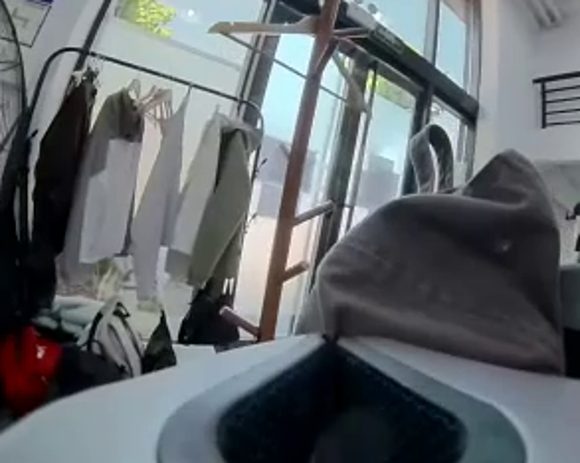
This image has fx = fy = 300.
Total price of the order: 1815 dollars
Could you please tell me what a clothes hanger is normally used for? It is normally used for hanging up clothes so they stay neat and free of creases.
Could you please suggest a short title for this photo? Clothes hanging by bright windows
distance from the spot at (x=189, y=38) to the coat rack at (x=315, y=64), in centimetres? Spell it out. One hundred forty-five centimetres
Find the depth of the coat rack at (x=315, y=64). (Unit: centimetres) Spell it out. Fifty centimetres
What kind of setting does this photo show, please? A bright indoor room with large windows
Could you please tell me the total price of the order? The total price of the order is 1815 dollars.
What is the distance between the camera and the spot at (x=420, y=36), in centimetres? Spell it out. Two hundred thirty-nine centimetres
